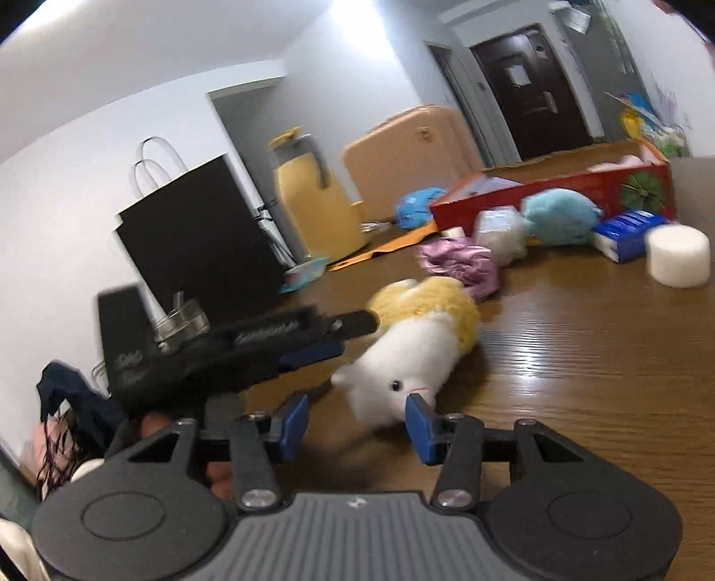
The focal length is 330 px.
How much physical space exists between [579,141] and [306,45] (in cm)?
356.8

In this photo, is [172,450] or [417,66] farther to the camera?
[417,66]

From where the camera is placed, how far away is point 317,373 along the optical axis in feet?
1.05

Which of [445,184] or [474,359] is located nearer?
[474,359]

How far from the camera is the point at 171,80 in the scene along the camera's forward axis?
7.098 feet

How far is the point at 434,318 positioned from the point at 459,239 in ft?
0.58

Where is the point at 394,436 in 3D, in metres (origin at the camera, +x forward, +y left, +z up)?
(0.201, -0.022, -0.072)

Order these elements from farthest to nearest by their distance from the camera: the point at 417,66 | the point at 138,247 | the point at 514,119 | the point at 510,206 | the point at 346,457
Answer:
the point at 514,119
the point at 417,66
the point at 138,247
the point at 510,206
the point at 346,457

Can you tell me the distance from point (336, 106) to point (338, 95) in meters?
0.13

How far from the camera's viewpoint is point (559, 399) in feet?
0.53

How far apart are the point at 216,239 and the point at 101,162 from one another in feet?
8.27

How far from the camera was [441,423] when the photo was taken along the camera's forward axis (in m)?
0.10

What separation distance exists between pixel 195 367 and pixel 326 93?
3.57 meters

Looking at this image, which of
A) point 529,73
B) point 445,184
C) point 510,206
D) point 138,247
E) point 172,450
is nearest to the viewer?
point 172,450

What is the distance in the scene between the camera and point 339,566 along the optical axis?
39 mm

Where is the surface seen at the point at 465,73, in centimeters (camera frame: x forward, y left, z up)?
(318.3, -134.3, 314.5)

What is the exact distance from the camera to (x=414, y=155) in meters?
0.66

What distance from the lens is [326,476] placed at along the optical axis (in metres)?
0.19

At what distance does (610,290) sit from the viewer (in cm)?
21.1

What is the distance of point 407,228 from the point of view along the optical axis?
0.68 m

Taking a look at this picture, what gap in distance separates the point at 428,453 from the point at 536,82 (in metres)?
4.96

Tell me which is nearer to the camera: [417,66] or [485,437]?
[485,437]

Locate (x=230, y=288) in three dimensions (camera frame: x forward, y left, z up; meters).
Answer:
(0.608, 0.249, 0.066)
